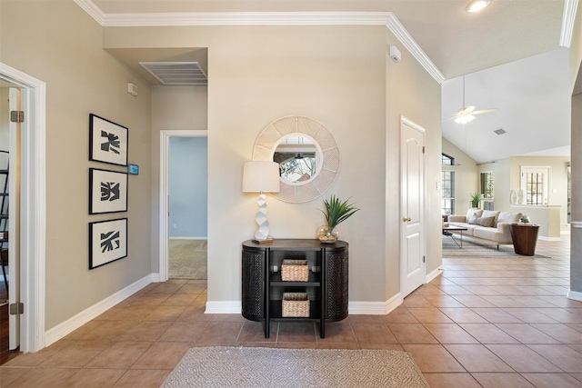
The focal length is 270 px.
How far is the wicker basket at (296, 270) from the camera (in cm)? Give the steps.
Edge pixels: (280, 270), (309, 270)
True size ≈ 24.1 cm
Size in the image = 309 - 280 = 29 px
Depth = focal length * true size / size in the image = 270 * 24.1 / 29 = 224.4 cm
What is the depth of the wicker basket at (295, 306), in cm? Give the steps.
Edge pixels: (281, 304), (310, 304)
True size ≈ 24.1 cm
Size in the image = 310 - 281 = 29 px
Depth = focal length * true size / size in the image = 270 * 24.1 / 29 = 224.4 cm
